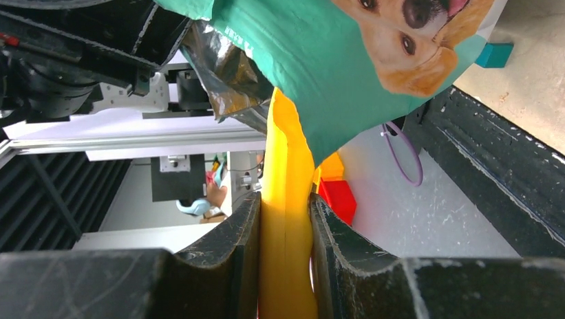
Which is closest to the camera between the golden dog near <404, 34> and pixel <7, 111>?
the golden dog near <404, 34>
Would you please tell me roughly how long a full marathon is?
A full marathon is about 42.2 kilometres long.
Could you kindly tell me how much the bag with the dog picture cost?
The photo can't show its price.
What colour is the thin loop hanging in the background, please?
The thin loop is purple.
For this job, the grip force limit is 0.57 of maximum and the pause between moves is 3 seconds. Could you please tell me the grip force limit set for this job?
The grip force limit is 0.57 of maximum.
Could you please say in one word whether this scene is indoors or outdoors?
Indoors
Pixel <361, 196> vs the spot near <285, 199>, which is nearer the lens?
the spot near <285, 199>
